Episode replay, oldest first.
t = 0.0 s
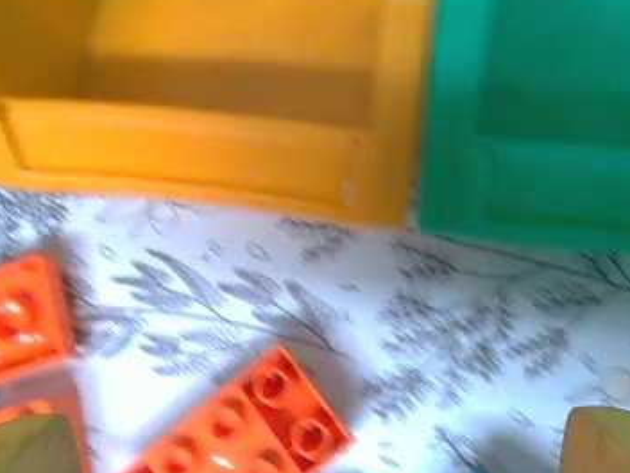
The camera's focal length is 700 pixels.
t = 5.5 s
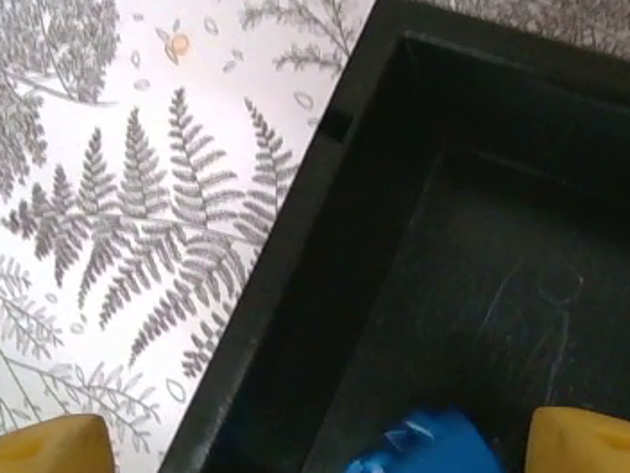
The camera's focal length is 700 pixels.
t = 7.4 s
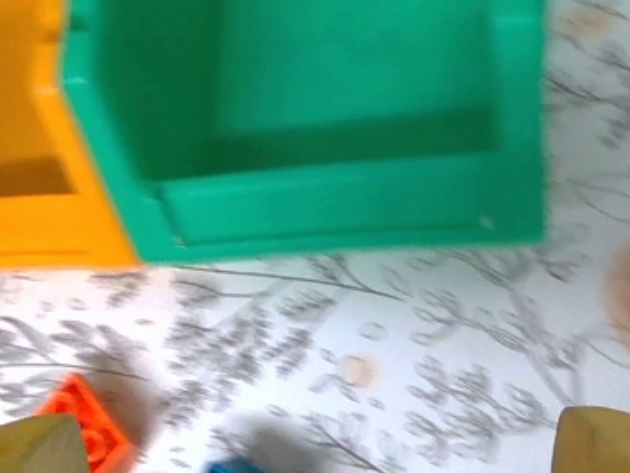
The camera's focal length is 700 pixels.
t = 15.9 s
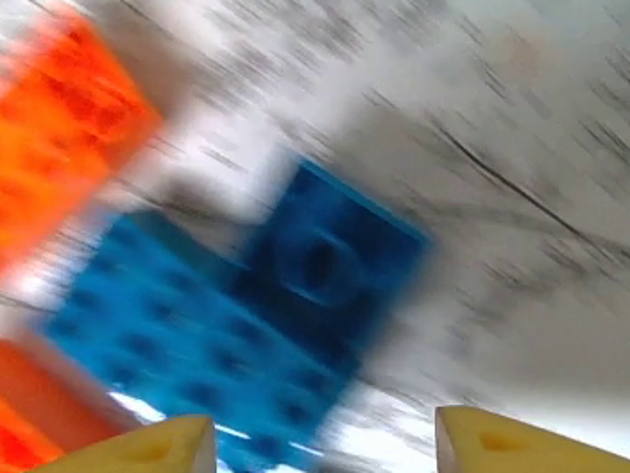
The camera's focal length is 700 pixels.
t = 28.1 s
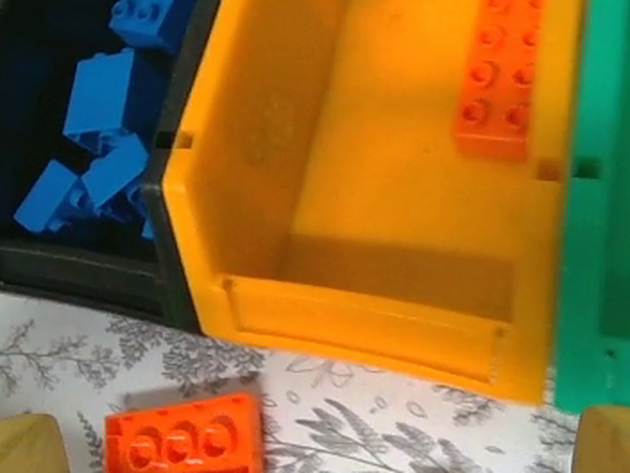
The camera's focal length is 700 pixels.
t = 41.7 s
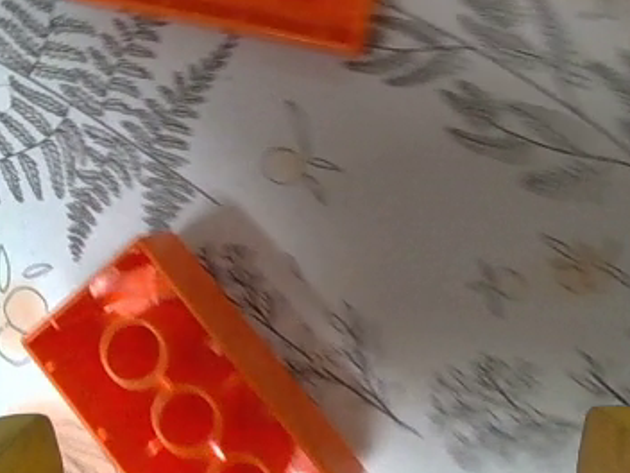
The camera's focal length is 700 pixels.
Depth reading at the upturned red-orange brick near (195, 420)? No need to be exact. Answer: 13 centimeters
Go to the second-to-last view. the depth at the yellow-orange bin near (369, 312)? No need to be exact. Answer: 22 centimeters
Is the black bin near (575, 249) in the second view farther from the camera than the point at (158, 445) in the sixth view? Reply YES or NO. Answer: YES
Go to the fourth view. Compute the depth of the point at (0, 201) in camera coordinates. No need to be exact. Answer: 15 centimeters
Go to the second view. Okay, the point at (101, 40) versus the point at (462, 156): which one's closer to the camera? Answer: the point at (462, 156)
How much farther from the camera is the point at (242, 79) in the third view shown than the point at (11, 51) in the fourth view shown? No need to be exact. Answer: 8 centimeters
